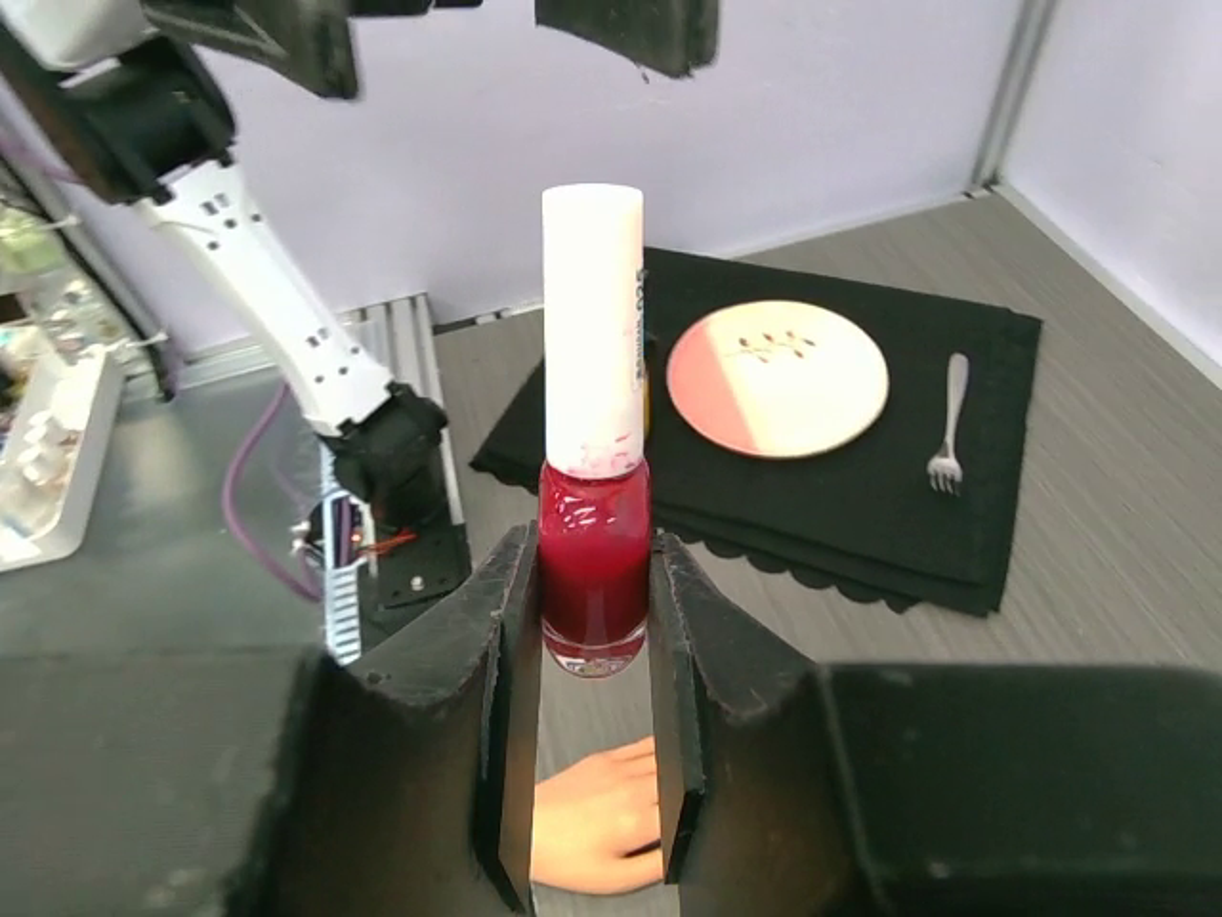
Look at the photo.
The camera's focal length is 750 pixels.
A curtain is raised over the photo from its bottom edge. Which of the pale round disc or the small red polish bottle at pixel (596, 530) gets covered first?
a) the small red polish bottle b) the pale round disc
=> a
Compared with the tall white cap at pixel (592, 220), is the pale round disc the object that calls for a narrower grip from the robot hand?
a) yes b) no
=> b
Assuming identical actual sizes, which would cover fewer pixels: the tall white cap at pixel (592, 220) or the pale round disc?
a) the tall white cap b) the pale round disc
=> b
If a lid made to fit the pale round disc were put over the small red polish bottle at pixel (596, 530), would it be too small?
a) yes b) no
=> b
